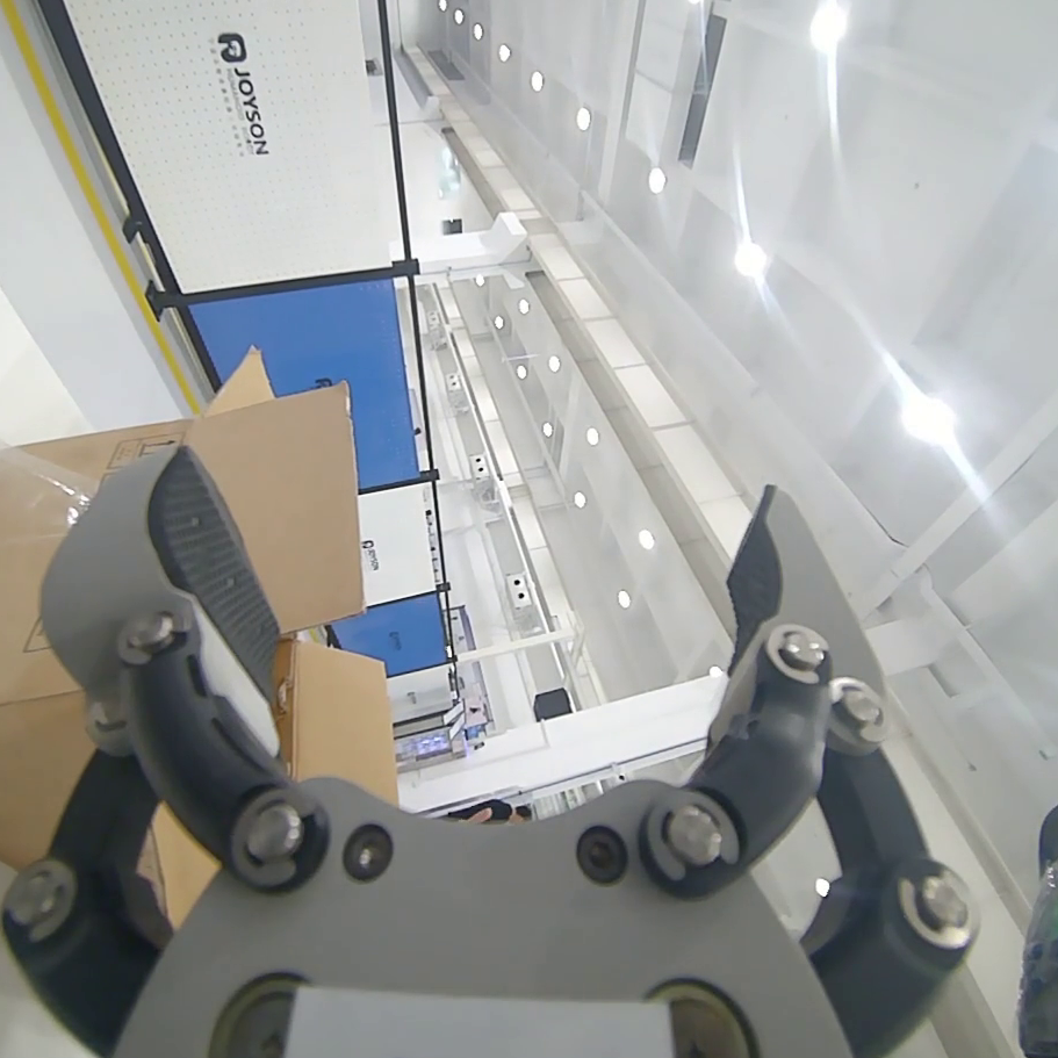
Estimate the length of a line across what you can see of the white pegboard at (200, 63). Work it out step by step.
Real size ≈ 92.6 cm
Opposite edges: (95, 80), (359, 38)
Apparent size = √((359 − 95)² + (80 − 38)²) = 267 px
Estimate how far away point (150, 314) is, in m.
2.386
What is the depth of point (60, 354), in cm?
164.5
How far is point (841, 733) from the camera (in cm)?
7.6
